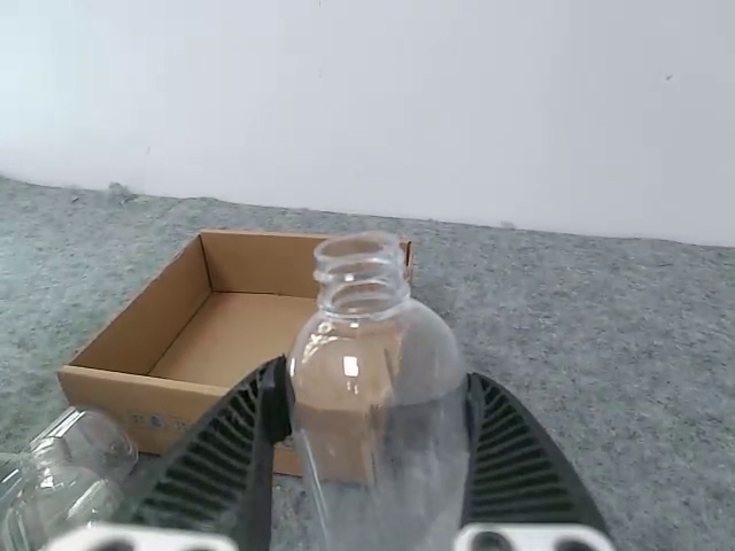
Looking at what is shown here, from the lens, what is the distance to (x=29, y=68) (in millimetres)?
496

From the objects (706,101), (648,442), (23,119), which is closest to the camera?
(648,442)

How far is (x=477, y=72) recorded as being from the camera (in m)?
0.385

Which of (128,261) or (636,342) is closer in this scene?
(636,342)

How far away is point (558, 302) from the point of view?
336 millimetres

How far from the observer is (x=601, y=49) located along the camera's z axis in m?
0.354

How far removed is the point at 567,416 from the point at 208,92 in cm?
38.9

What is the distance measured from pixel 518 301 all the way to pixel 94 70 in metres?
0.430

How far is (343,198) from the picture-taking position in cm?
47.8

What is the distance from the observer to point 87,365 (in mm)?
259

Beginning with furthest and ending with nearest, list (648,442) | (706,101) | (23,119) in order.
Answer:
(23,119) → (706,101) → (648,442)

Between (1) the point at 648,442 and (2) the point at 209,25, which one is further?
(2) the point at 209,25

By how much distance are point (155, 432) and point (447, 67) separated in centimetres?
31.3

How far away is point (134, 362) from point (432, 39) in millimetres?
297

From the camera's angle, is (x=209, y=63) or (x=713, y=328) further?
(x=209, y=63)

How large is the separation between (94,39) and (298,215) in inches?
9.20

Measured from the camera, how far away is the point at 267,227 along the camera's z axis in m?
0.466

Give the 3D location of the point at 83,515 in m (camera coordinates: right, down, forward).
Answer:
(-0.129, 0.105, 0.226)

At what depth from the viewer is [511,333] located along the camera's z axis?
0.314m

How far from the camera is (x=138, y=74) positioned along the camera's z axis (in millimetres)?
467

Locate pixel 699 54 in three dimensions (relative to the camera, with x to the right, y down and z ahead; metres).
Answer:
(0.212, -0.146, 0.340)

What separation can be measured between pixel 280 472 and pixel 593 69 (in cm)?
32.8

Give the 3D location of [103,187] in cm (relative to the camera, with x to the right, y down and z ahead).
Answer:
(-29.0, -9.4, 55.1)
